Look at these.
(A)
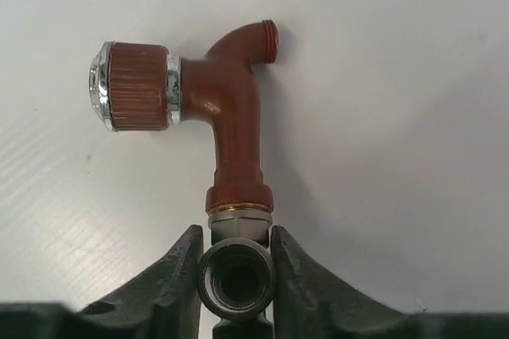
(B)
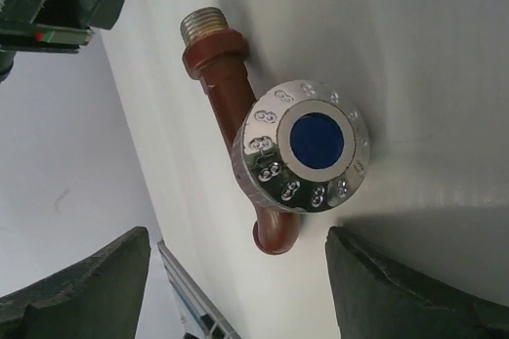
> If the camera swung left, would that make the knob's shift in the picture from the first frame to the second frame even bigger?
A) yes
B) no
A
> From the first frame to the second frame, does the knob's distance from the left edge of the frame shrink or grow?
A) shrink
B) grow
B
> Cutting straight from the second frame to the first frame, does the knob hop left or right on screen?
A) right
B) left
B
